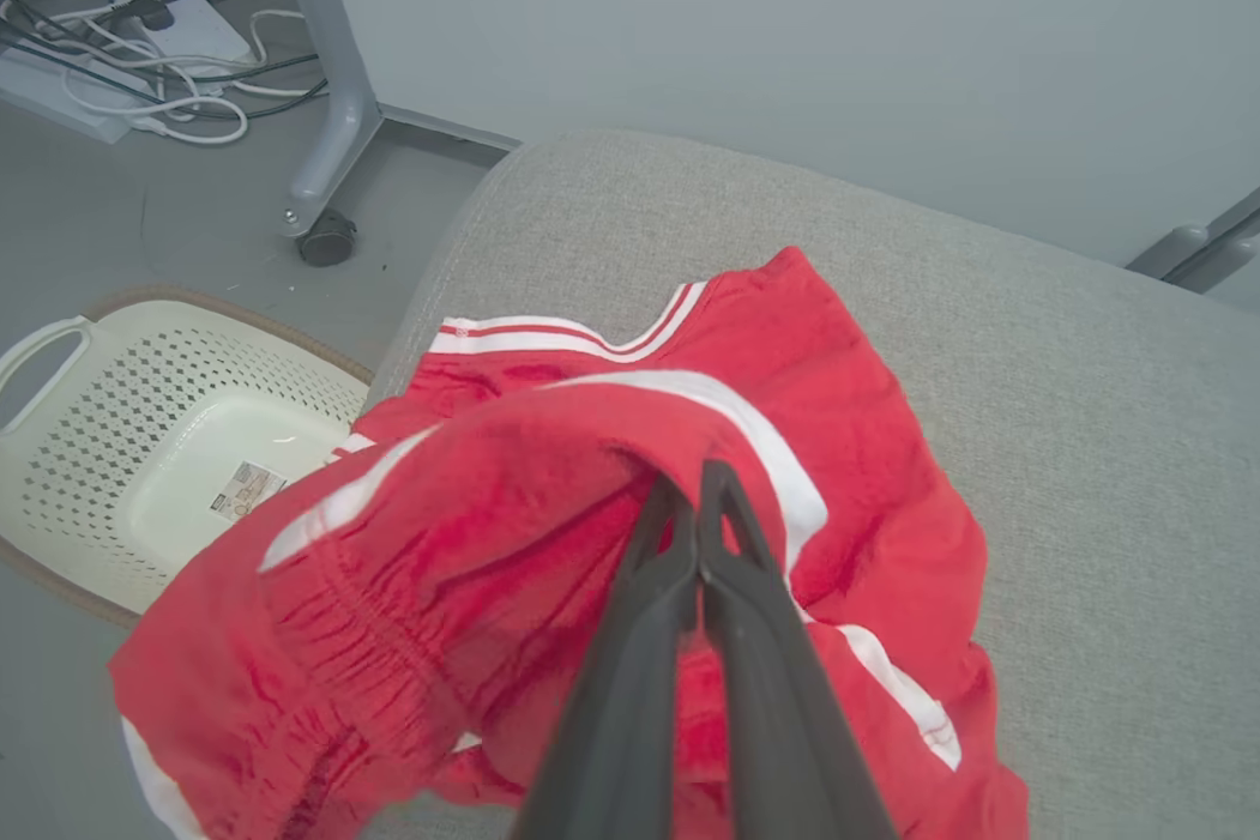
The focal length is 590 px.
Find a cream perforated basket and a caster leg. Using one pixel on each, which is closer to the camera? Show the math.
Cream perforated basket: at (90, 445), depth: about 49.4 cm
Caster leg: at (329, 235), depth: about 65.1 cm
Depths: 49.4 < 65.1
Closer to the camera: cream perforated basket
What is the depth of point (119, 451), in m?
0.524
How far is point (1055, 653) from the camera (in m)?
0.250
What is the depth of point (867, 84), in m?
0.532
